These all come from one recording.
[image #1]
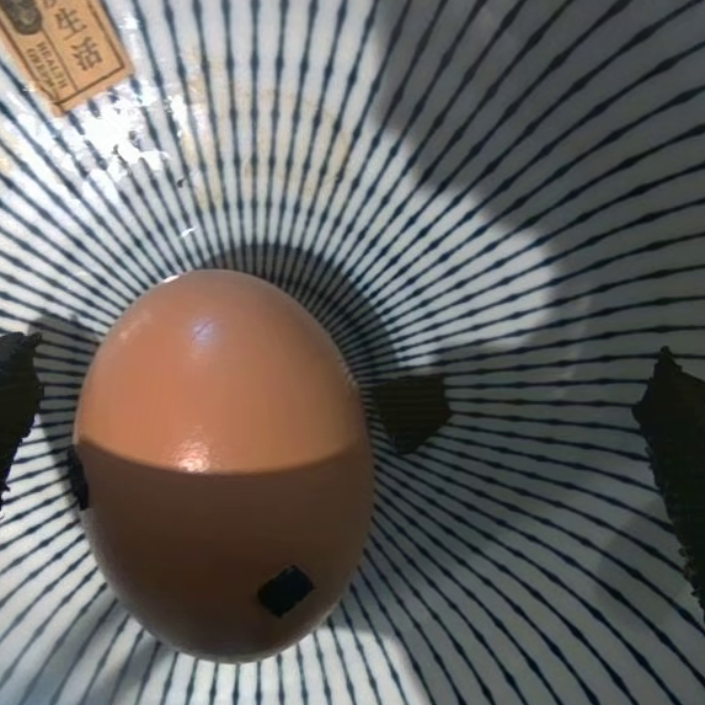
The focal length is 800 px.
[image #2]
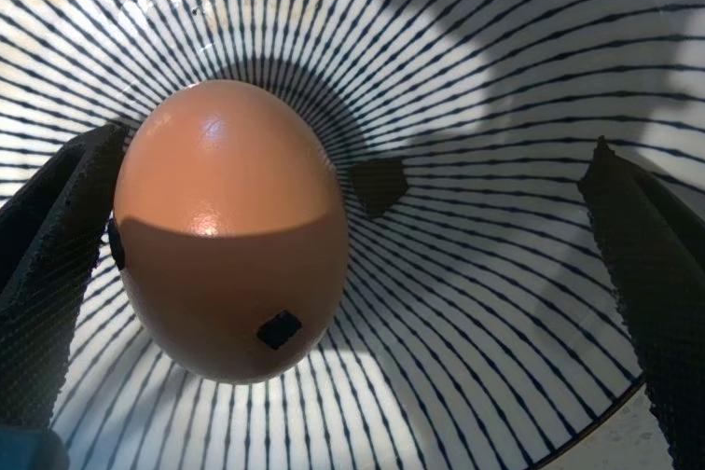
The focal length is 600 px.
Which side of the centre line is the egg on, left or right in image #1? left
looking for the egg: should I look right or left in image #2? left
